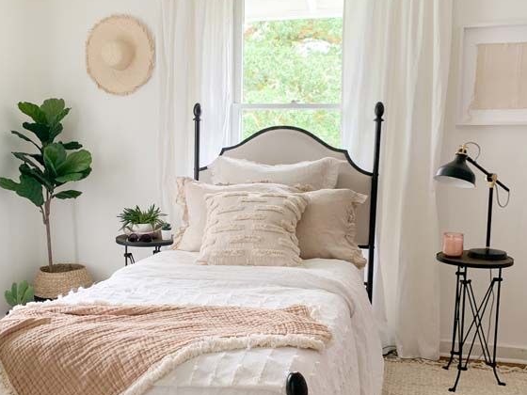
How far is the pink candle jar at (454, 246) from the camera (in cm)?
343.0
